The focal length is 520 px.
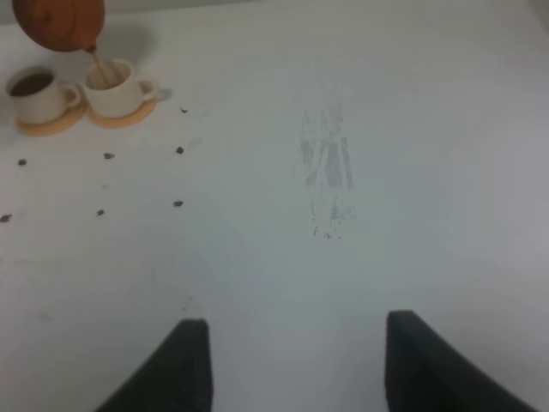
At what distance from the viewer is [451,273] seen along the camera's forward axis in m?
0.401

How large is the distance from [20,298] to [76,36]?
235 millimetres

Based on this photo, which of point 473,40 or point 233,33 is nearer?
point 473,40

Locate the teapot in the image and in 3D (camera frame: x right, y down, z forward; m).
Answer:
(59, 21), at (-0.186, -0.165, 0.456)

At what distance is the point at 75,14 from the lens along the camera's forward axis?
1.510 feet

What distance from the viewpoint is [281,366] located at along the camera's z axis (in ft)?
1.191

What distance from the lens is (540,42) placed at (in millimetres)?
584

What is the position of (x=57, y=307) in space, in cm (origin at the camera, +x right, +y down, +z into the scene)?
(-16.9, 7.7, 41.2)

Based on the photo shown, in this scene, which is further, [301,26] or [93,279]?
[301,26]

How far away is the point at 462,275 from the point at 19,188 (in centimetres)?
41.1

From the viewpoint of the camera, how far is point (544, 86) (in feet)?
1.759

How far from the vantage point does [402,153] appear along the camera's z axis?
0.490 meters

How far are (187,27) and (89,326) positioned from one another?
426 millimetres

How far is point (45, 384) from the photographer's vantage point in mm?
370

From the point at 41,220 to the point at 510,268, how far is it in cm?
40.2

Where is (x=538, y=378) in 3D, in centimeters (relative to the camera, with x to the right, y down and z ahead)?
(17.5, 11.2, 34.4)

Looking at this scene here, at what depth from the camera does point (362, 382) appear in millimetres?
352

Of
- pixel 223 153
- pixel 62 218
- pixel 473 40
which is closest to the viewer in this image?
pixel 62 218
